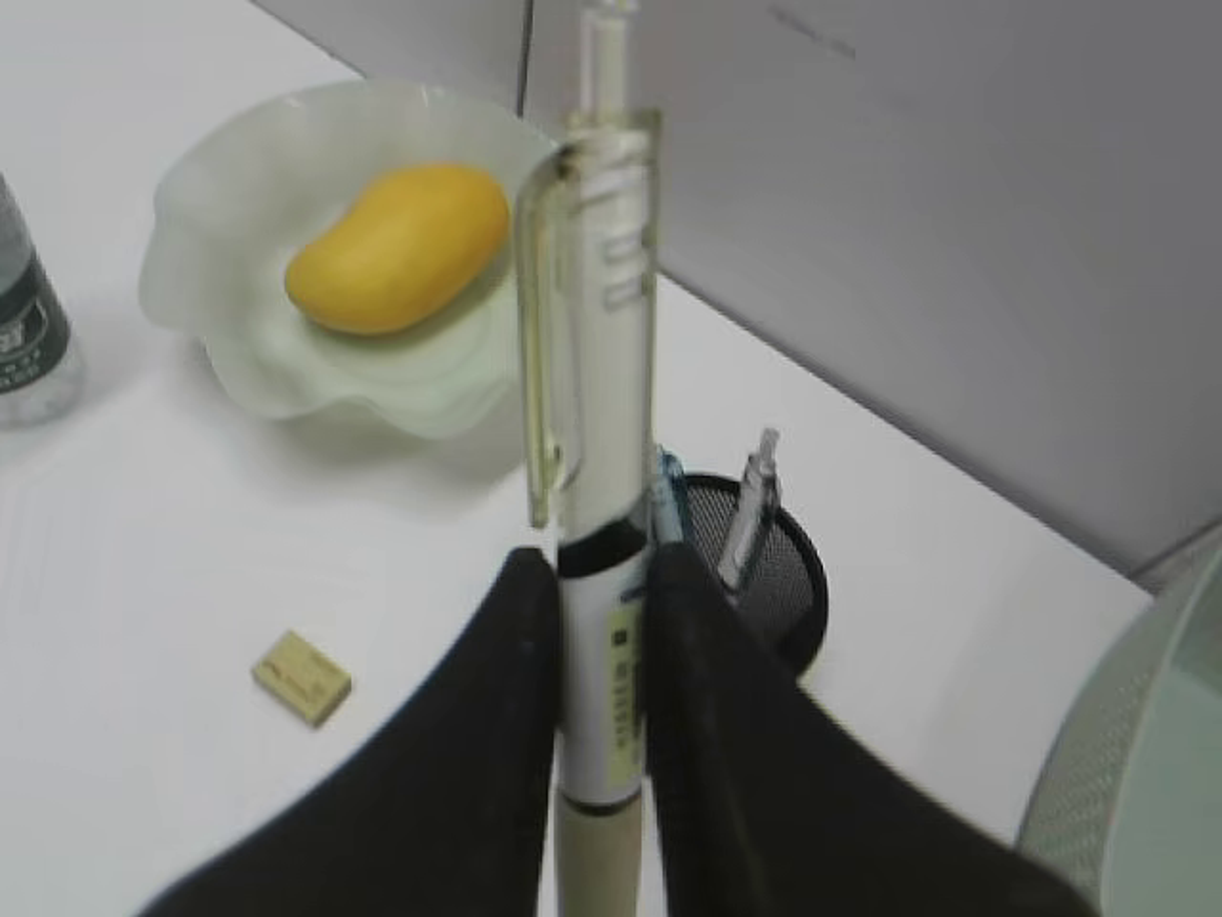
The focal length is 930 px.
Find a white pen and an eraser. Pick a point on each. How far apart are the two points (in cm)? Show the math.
White pen: pixel (587, 205), depth ≈ 9.7 cm
Eraser: pixel (312, 686), depth ≈ 35.6 cm
Gap across the image ≈ 16.6 cm
Depth gap = 35.6 - 9.7 = 25.9 cm
Total distance = √(gap across the image² + depth gap²) = √(16.6² + 25.9²) = 30.8 cm
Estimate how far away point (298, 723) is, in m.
0.357
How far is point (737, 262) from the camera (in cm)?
50.0
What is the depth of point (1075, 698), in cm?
40.9
